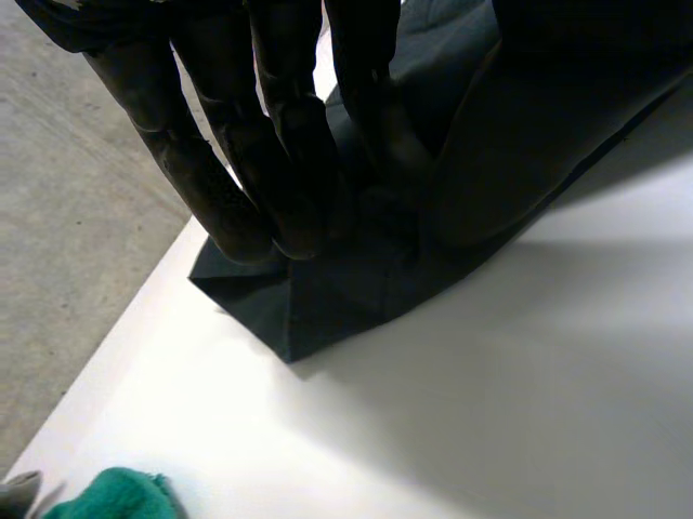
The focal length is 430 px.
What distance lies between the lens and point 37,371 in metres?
0.41

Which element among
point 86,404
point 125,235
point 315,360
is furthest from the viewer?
point 125,235

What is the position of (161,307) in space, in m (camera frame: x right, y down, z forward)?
(-0.162, 0.039, 0.369)

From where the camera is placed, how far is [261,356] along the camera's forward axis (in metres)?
0.20

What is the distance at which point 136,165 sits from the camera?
47.3 centimetres

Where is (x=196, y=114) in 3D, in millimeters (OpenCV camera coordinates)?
(-184, -182, 515)

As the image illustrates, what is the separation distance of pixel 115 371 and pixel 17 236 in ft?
0.59

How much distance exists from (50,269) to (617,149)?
0.48 metres

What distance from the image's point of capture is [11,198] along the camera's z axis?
0.40 meters

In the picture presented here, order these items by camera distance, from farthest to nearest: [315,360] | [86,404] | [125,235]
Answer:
[125,235]
[86,404]
[315,360]

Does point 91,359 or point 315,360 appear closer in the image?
point 315,360

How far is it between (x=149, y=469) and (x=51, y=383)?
290 mm

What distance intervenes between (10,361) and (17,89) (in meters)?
0.26

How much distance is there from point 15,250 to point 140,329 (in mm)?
155

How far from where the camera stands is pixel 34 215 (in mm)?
413

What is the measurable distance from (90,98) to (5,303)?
0.22 meters

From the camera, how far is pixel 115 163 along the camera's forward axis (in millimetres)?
460

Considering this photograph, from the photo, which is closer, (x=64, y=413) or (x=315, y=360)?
(x=315, y=360)

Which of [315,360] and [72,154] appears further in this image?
[72,154]

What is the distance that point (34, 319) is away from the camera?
410mm

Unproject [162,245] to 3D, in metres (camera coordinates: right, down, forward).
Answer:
(-0.213, -0.020, 0.488)

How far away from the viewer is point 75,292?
432 millimetres

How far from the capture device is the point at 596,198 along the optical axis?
0.14m
